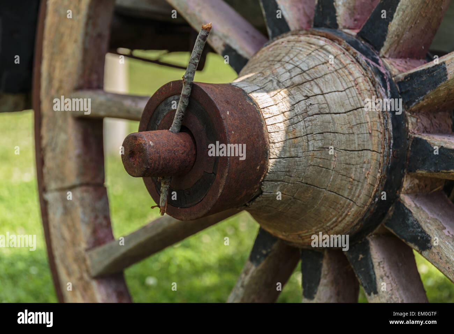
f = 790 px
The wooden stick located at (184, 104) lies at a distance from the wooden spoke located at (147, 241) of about 379 millimetres.
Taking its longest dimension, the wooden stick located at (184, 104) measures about 210 millimetres.
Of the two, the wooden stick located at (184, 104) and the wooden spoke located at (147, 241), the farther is the wooden spoke.
